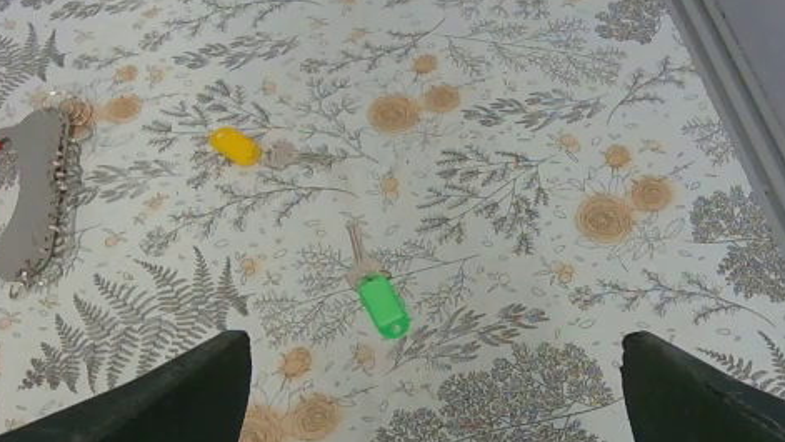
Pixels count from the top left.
To bring the green-tagged key at (367, 276) toward the yellow-capped key at (229, 142), should the gripper drag it leftward in the image?
yes
If this image loads line by line from the top down, which of the green-tagged key at (367, 276) or the yellow-capped key at (229, 142) appears on screen first?
the yellow-capped key
If this photo were printed on thin paper and viewed through the back against a light, would the green-tagged key at (367, 276) appear to the right or left of the yellow-capped key at (229, 142)?
left
